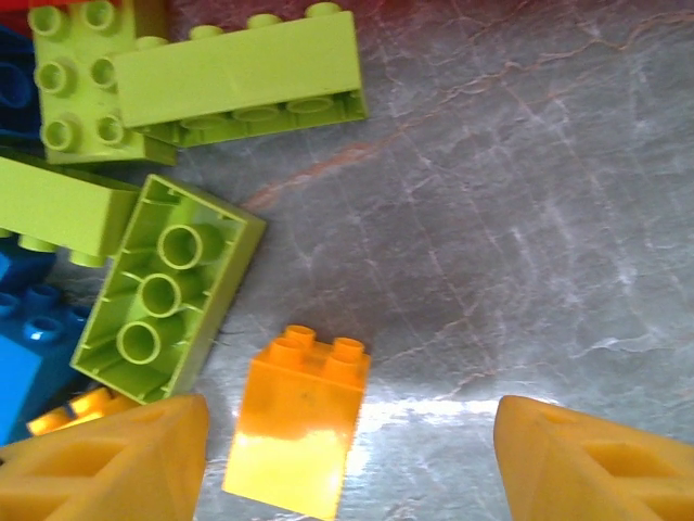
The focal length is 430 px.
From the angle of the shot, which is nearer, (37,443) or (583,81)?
(37,443)

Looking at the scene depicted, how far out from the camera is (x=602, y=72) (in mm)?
127

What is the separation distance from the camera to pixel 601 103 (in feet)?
0.418

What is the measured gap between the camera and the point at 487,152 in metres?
0.132

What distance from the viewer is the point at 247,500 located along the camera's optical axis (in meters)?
0.150

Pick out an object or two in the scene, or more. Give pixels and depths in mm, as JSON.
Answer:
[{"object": "lime green brick", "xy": [164, 287], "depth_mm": 129}, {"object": "orange-yellow brick", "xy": [295, 429], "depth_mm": 112}, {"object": "grey table", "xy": [521, 217], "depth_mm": 133}]

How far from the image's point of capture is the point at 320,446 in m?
0.112

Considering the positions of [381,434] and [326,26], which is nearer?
[326,26]

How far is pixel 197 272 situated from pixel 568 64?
0.131m

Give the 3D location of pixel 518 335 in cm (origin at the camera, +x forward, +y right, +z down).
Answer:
(13.6, 5.4, 2.5)

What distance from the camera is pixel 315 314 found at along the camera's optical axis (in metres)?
0.142

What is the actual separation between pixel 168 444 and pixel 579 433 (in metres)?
0.072

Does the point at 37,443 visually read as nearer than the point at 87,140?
Yes

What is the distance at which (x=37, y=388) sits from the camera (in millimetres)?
123

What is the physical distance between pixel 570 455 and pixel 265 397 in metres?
0.074

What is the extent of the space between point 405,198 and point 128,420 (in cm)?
9.6

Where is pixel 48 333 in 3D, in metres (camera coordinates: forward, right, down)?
(0.124, -0.090, 0.023)

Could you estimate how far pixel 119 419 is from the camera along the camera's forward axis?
7.7 centimetres
